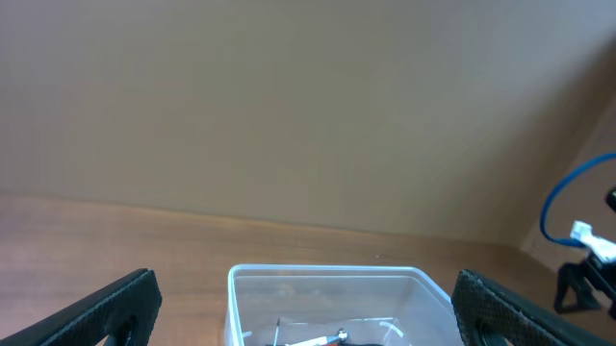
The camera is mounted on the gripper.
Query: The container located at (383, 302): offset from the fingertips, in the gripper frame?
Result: Right by 11.9cm / down by 32.7cm / forward by 28.3cm
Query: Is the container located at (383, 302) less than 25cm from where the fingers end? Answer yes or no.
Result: No
